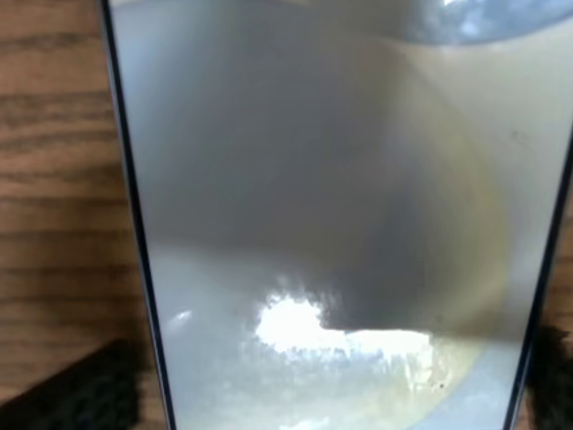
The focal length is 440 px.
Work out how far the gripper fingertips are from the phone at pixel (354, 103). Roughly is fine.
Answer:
Approximately 0.06 m
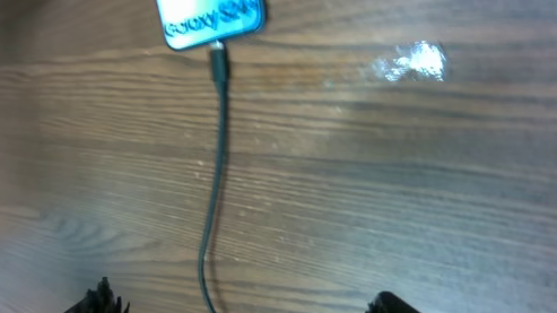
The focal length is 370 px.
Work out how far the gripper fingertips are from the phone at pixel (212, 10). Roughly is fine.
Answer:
Approximately 0.18 m
